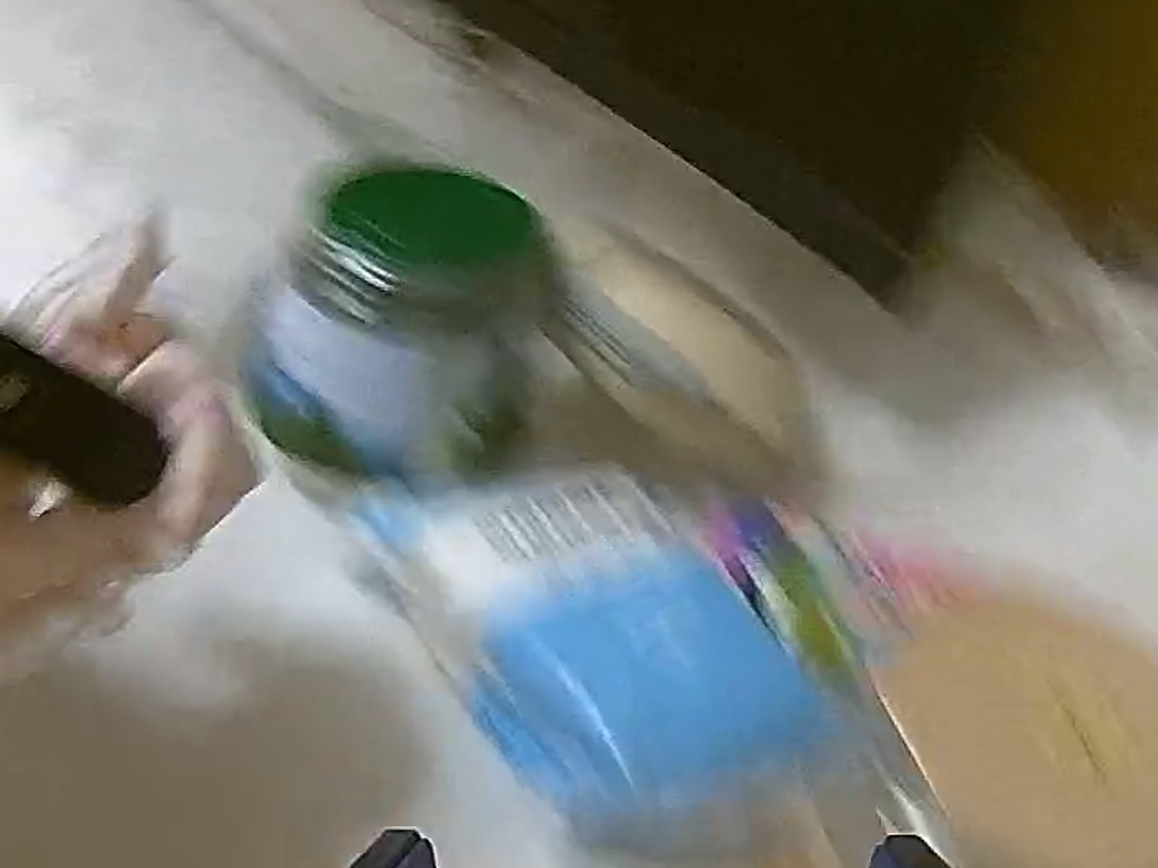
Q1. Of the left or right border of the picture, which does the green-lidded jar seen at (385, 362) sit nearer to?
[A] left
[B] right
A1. [A] left

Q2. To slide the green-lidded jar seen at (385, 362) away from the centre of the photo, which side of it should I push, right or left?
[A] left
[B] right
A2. [B] right

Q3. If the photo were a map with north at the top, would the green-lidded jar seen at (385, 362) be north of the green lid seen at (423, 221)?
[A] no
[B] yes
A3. [A] no

